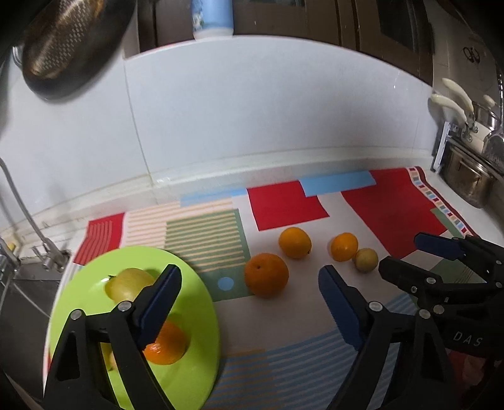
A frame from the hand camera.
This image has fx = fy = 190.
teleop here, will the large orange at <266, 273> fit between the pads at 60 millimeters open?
yes
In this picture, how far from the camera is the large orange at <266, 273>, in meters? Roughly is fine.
0.16 meters
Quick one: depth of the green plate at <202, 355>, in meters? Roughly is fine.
0.12 meters
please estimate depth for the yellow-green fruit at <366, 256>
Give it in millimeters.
177 millimeters
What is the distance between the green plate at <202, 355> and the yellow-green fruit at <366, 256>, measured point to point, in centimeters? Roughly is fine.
18 centimeters
